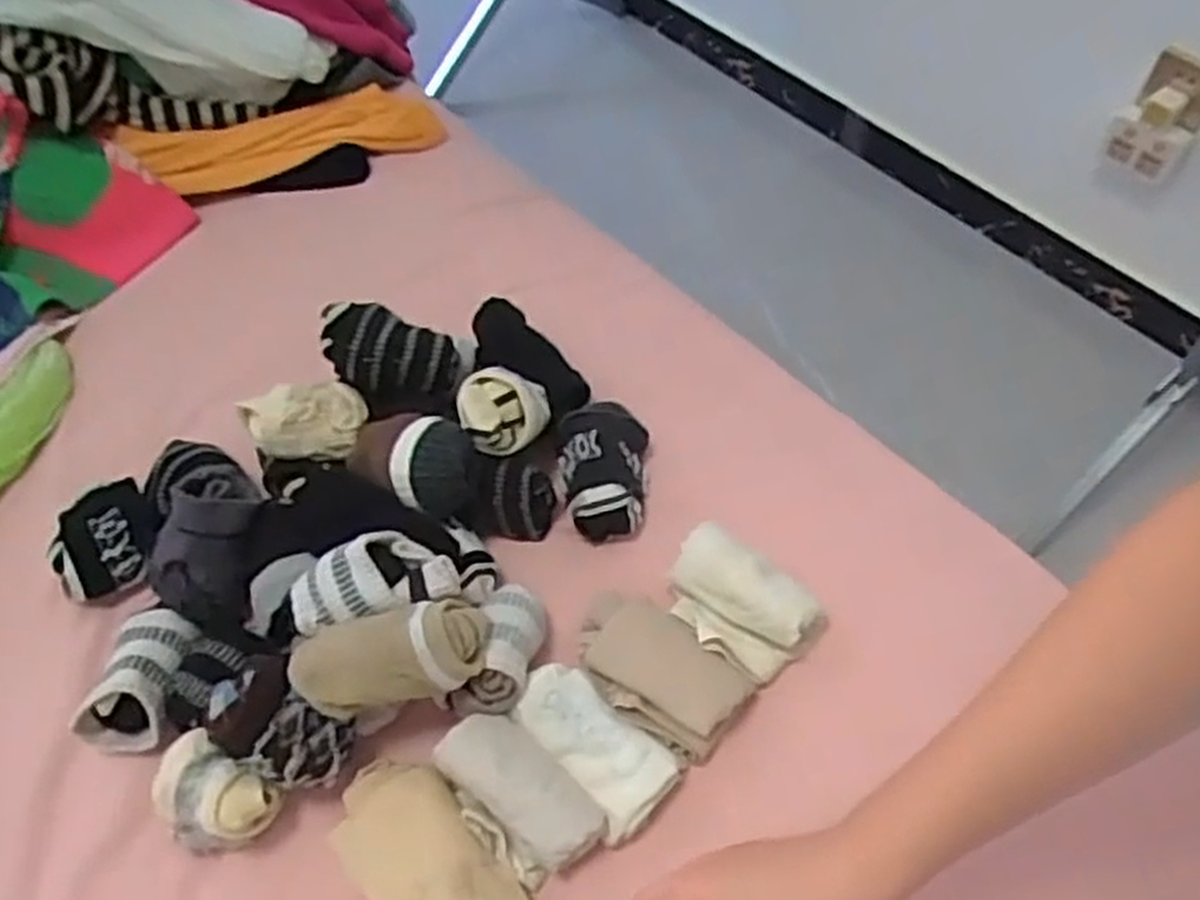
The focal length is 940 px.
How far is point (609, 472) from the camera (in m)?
0.623
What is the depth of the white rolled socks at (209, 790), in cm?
53.6
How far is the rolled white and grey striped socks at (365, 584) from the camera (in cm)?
54.2
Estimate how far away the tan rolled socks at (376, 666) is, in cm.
52.6
